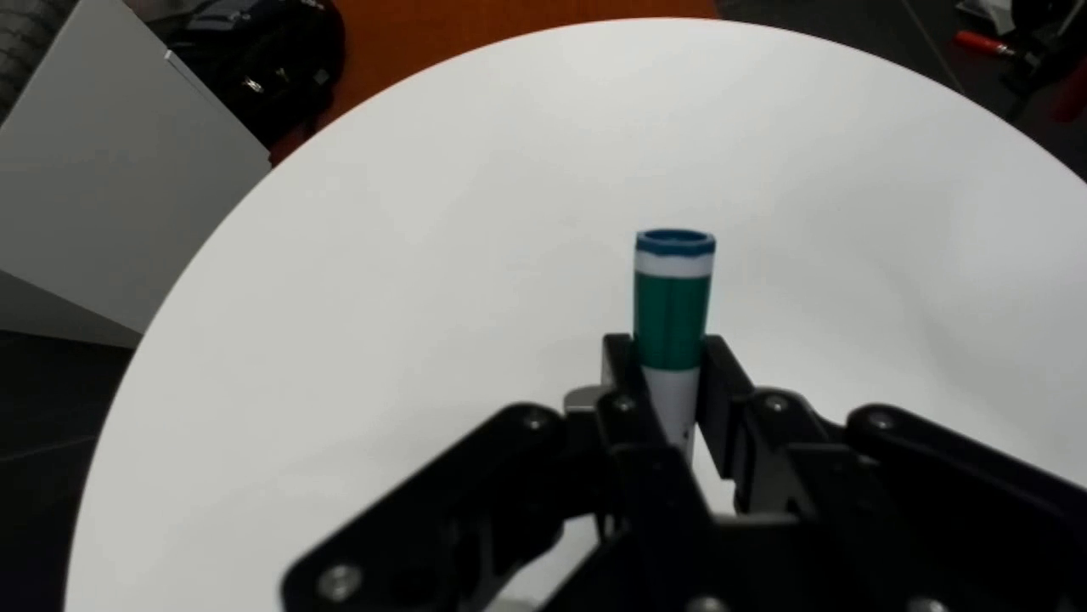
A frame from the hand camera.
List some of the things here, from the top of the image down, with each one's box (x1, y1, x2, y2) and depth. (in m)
1. black backpack: [166, 0, 345, 146]; 1.330 m
2. red screwdriver: [954, 31, 1021, 59]; 1.233 m

